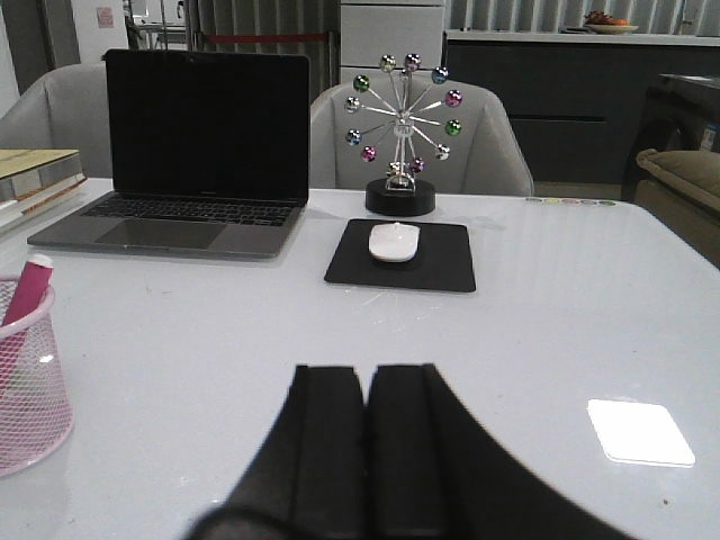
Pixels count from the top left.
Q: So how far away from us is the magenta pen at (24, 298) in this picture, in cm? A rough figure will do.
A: 35 cm.
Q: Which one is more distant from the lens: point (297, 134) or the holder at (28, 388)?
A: Point (297, 134).
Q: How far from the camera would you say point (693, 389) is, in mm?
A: 438 mm.
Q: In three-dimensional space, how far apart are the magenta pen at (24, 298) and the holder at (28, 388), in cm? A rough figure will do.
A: 6 cm.
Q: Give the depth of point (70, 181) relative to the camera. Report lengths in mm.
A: 821 mm.
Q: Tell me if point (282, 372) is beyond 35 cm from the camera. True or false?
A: True.
